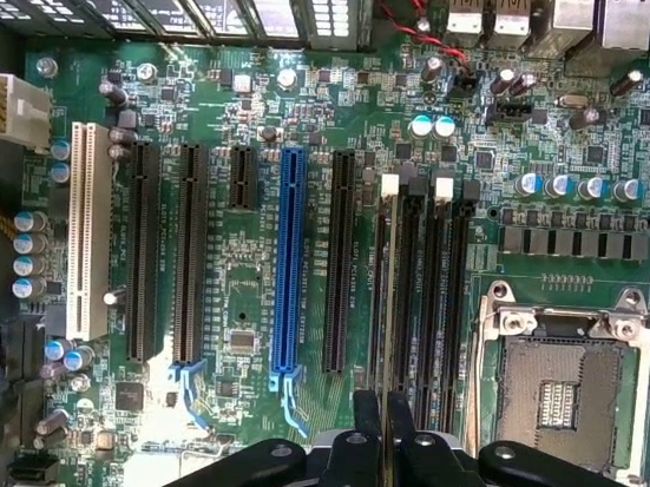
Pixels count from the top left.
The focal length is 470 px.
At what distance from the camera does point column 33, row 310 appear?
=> Approximately 20.1 centimetres.
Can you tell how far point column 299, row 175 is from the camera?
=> The camera is 18.5 centimetres from point column 299, row 175.
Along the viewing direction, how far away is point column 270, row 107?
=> It's 19.7 centimetres away.
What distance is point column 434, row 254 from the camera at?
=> I'd estimate 19.0 centimetres.
